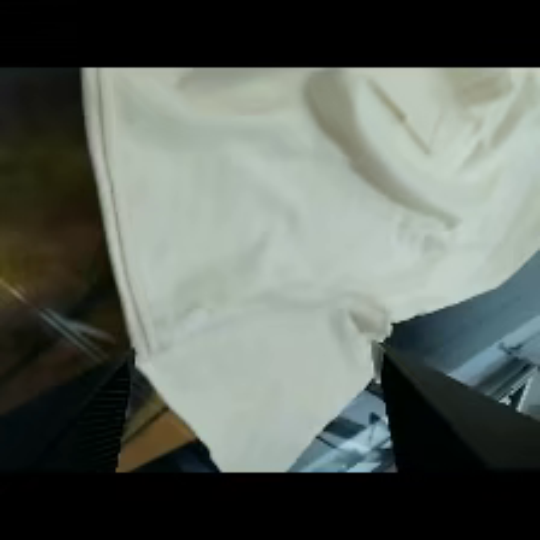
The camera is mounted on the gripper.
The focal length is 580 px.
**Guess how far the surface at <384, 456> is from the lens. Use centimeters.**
About 60 centimeters

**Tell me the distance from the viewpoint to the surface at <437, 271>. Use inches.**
About 20 inches

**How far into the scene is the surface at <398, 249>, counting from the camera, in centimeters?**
About 45 centimeters

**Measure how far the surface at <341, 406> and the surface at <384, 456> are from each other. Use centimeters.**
About 15 centimeters

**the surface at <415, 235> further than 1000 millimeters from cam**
No

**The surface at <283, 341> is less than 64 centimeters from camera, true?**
Yes

